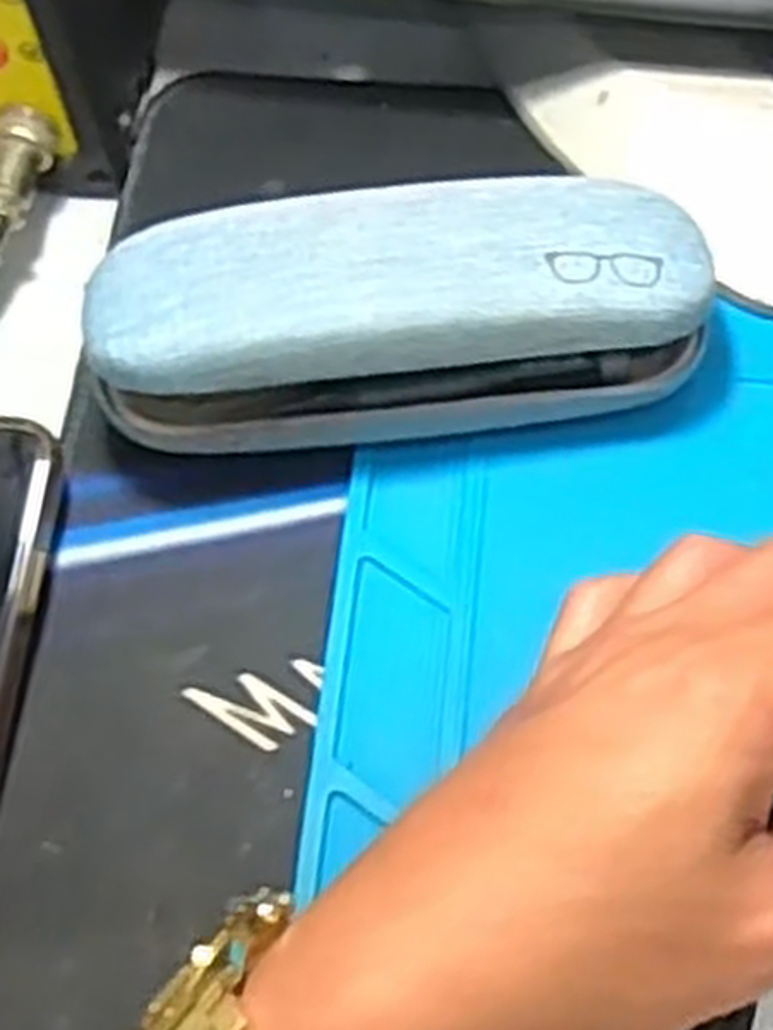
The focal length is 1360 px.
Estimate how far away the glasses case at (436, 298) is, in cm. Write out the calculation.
Edge pixels: (83, 346), (715, 282)
Physical size ≈ 16.5 cm
Size in the image = √((715 - 83)² + (346 - 282)²) = 635 px
Depth = focal length × physical size / size in the image = 1360 × 16.5 / 635 = 35.3 cm
